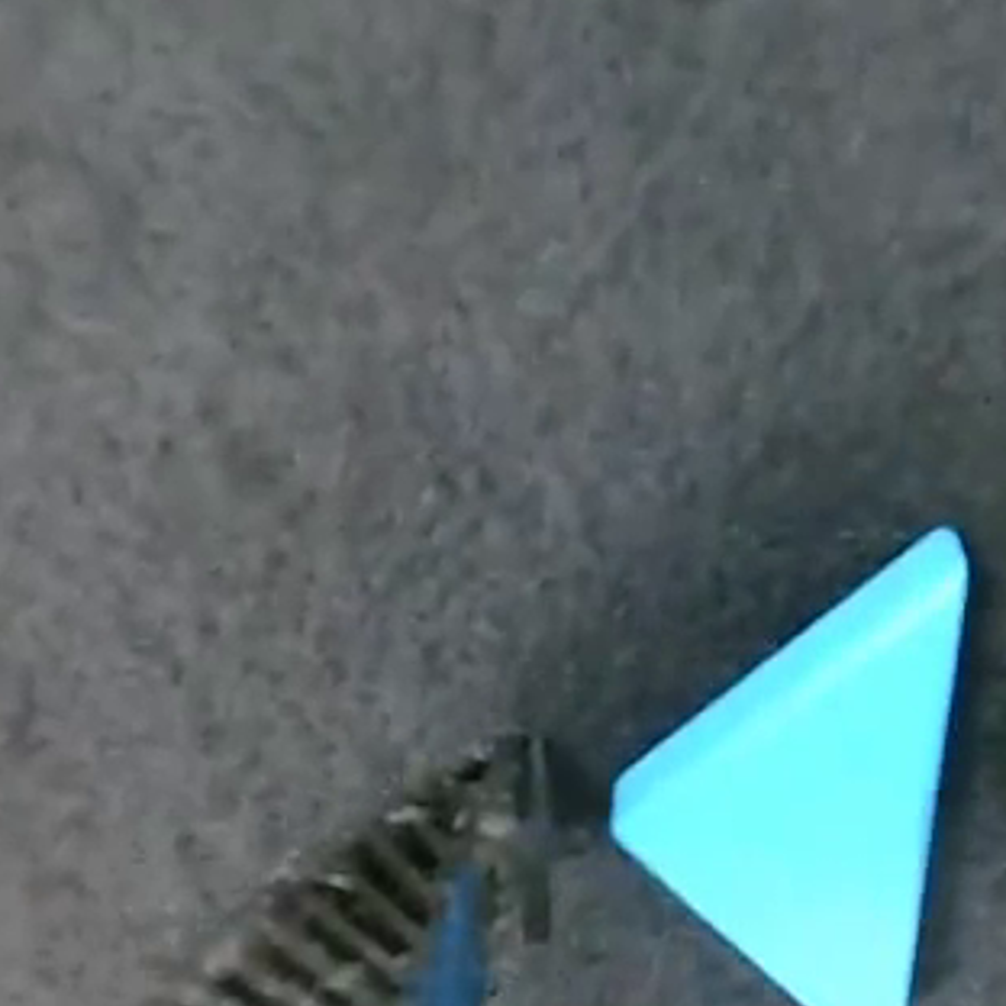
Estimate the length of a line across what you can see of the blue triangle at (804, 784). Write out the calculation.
Real size ≈ 2.4 cm
Edge pixels: (641, 761), (934, 804)
Size in pixels = √((934 - 641)² + (804 - 761)²) = 296 px
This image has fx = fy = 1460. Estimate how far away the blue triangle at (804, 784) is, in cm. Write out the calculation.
Depth = focal length × real size / size in pixels = 1460 × 2.4 / 296 = 11.8 cm
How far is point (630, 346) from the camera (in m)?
0.10
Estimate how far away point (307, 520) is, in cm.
11.2
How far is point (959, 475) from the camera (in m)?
0.11
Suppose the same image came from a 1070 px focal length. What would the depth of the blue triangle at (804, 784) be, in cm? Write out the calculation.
Depth = focal length × real size / size in pixels = 1070 × 2.4 / 296 = 8.7 cm
